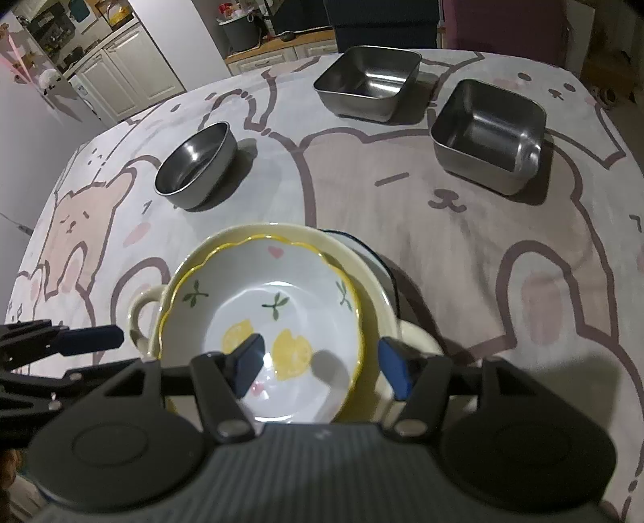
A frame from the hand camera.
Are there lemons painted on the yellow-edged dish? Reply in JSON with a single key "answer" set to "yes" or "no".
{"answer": "yes"}

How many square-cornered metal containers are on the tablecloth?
There are two square-cornered metal containers.

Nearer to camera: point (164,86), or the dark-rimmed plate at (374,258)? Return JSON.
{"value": "dark-rimmed plate at (374,258)"}

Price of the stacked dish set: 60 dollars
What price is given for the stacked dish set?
60 dollars

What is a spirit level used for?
A spirit level is used to check whether a surface is perfectly horizontal or vertical.

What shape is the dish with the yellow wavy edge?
Round, with a scalloped edge

